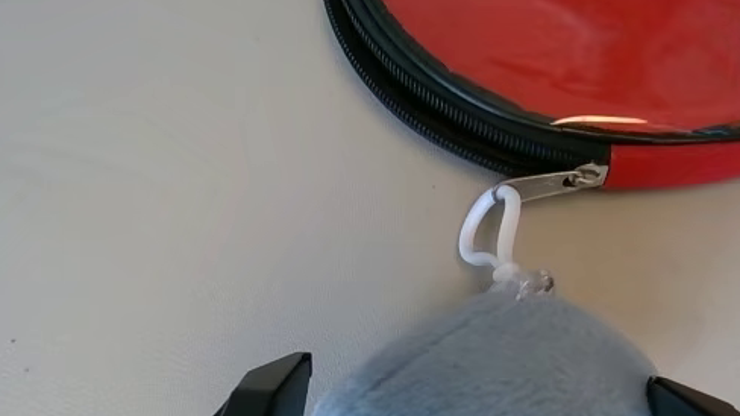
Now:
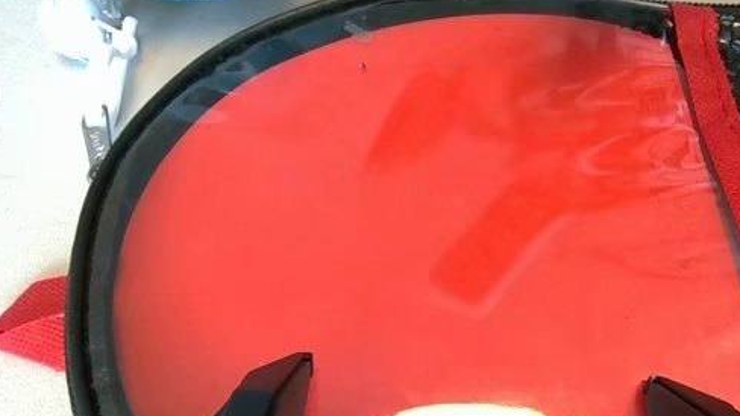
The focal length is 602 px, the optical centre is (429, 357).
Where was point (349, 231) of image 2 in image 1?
out of view
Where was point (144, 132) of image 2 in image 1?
out of view
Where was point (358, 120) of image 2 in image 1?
out of view
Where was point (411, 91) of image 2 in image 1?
out of view
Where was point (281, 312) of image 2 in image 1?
out of view
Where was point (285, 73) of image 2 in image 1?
out of view
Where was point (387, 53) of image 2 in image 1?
out of view
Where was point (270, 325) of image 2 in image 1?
out of view
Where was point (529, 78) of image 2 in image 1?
out of view
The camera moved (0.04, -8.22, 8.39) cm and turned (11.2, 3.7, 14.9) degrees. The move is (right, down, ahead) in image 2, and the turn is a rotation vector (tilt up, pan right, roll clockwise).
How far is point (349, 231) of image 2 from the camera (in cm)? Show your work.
In image 1: out of view, so can't triangulate
Depth ≈ 14.7 cm
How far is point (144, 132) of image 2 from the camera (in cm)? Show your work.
In image 1: out of view, so can't triangulate
Depth ≈ 15.7 cm
